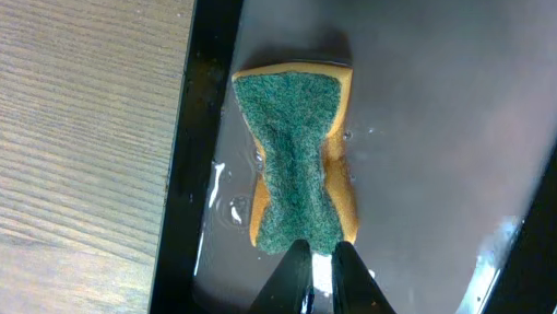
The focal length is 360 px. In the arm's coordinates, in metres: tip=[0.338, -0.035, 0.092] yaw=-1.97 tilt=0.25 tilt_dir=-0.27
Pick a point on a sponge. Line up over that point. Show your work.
Sponge: pixel (296, 172)
Where the gripper would land: (324, 176)
Gap right in the picture: about -0.012 m
Gap up in the picture: about 0.001 m
Picture right, in the arm's axes = (cos(yaw), sin(yaw)) = (cos(-1.97), sin(-1.97)) = (-0.389, -0.921)
Picture up, in the arm's axes = (-sin(yaw), cos(yaw)) = (0.921, -0.389)
Move = gap right * picture right + gap up * picture up = -0.012 * (-0.389, -0.921) + 0.001 * (0.921, -0.389) = (0.006, 0.011) m
Target = tip + move = (0.338, -0.035) + (0.006, 0.011) = (0.344, -0.024) m
Length of the move = sqrt(0.006^2 + 0.011^2) = 0.013 m
Lined up already (within 0.02 m)? 0.013 < 0.02, so yes
